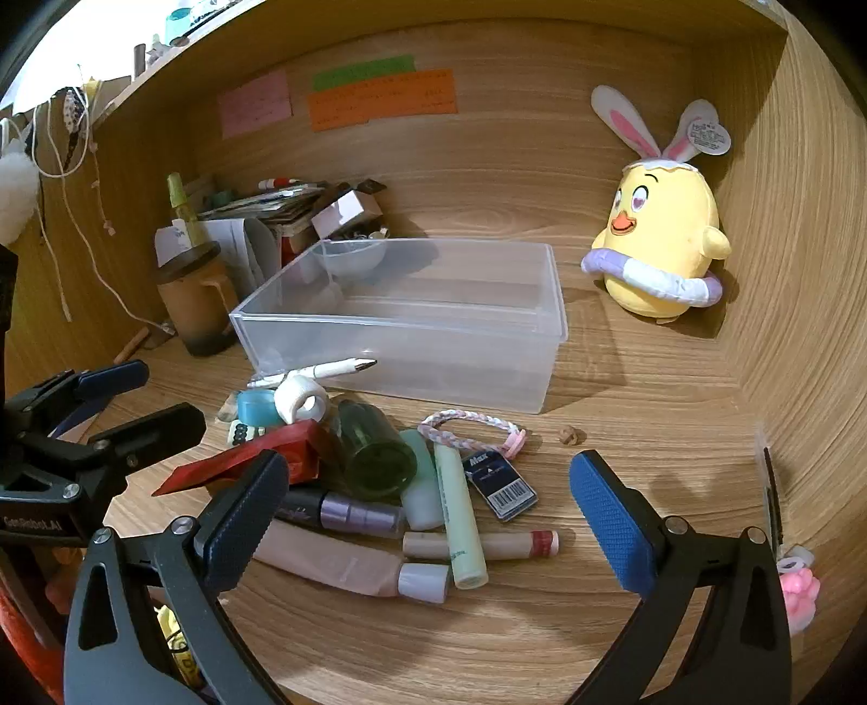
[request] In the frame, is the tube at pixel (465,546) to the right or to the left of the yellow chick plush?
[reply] left
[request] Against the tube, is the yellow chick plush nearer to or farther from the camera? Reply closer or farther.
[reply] farther
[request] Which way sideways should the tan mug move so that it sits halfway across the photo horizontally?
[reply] right
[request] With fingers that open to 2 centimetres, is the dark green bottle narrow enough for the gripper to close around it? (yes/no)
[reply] no
